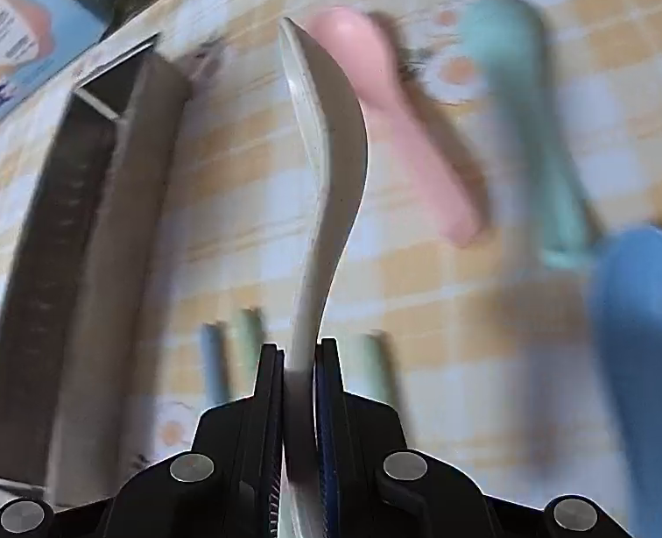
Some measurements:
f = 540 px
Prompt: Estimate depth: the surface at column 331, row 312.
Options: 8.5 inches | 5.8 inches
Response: 8.5 inches

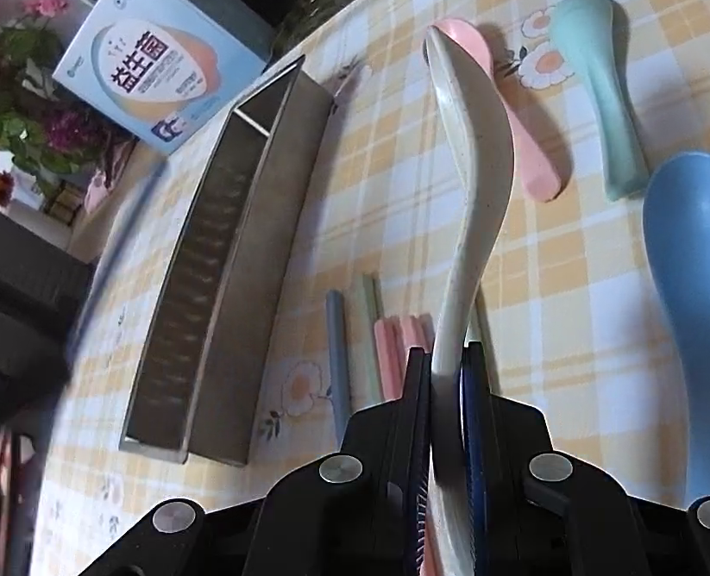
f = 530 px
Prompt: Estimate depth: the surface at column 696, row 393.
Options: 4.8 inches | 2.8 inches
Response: 4.8 inches

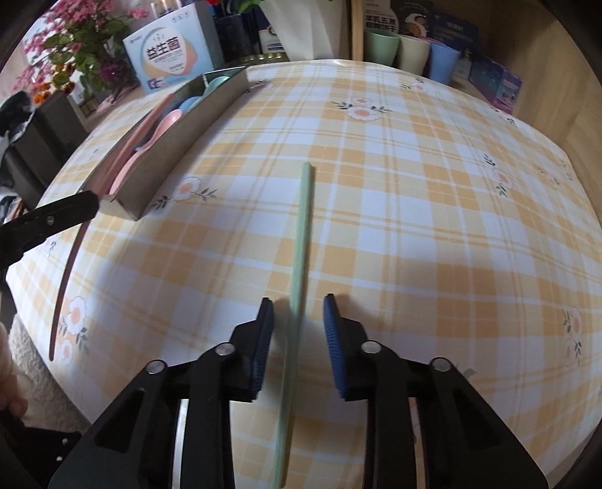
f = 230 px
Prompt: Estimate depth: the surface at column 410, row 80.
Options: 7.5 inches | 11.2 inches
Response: 11.2 inches

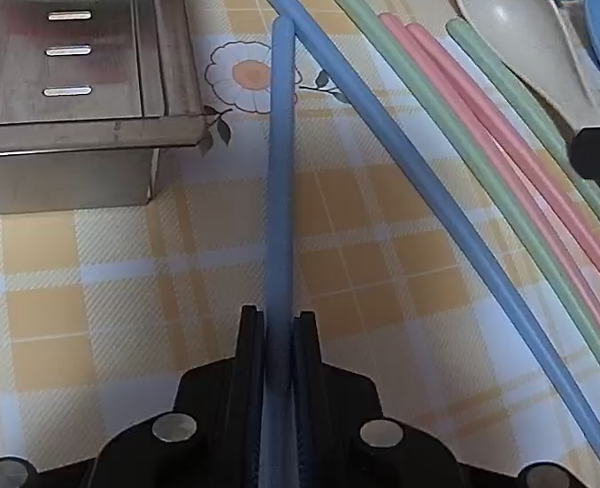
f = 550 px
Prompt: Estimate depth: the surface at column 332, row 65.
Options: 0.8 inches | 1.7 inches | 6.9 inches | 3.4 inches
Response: 6.9 inches

